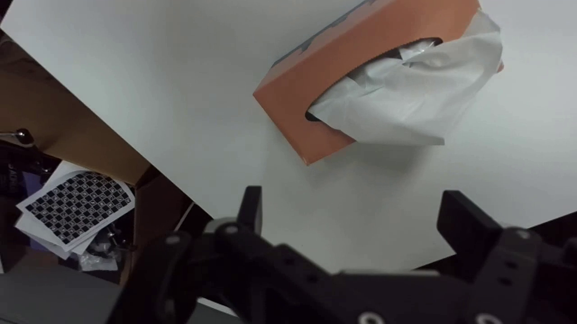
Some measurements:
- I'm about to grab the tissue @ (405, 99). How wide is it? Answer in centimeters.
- Measured across, the tissue @ (405, 99) comes to 15.8 cm.
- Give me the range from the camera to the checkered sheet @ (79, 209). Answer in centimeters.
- Along the camera's viewing axis, the checkered sheet @ (79, 209) is 110.8 cm out.
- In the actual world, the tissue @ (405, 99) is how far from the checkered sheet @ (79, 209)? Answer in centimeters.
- In the real scene, the tissue @ (405, 99) and the checkered sheet @ (79, 209) are separated by 116.3 cm, point to point.
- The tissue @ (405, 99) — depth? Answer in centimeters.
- The camera sees the tissue @ (405, 99) at a depth of 30.3 cm.
